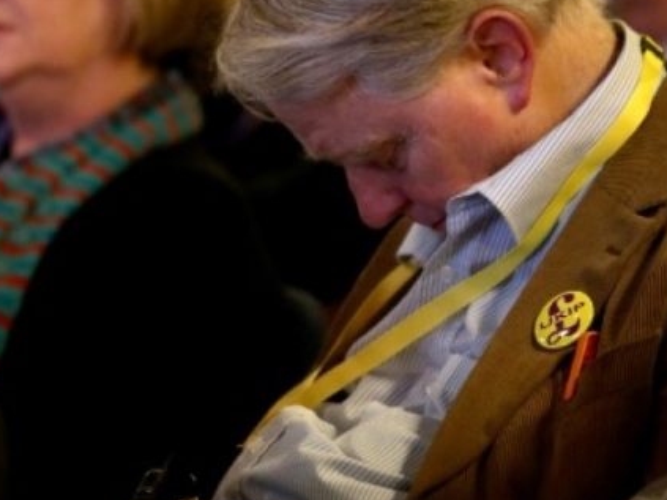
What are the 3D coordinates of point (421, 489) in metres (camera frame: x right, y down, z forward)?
(0.09, 0.25, 5.35)

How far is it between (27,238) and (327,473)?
5.73 feet

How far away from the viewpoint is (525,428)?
5.35 m

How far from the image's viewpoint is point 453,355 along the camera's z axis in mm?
5714

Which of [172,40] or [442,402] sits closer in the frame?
[442,402]

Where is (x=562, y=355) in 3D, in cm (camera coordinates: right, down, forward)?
(25, 11, 540)

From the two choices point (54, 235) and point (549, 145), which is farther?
point (54, 235)

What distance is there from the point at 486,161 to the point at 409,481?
0.40 metres

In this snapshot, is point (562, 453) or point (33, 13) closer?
point (562, 453)

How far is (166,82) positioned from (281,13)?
204cm

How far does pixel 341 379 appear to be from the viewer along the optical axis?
5836 millimetres

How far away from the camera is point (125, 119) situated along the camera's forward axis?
294 inches

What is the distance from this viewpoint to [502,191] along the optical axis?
5.64m

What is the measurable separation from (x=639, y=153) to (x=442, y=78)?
0.80ft

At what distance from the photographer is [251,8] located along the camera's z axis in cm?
566

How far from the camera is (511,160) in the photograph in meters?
5.70

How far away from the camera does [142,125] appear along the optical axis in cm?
741

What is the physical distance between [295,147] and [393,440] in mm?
3239

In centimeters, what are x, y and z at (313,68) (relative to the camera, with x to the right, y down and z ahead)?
(-2, -20, 555)

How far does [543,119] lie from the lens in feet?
18.7

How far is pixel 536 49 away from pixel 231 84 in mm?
350
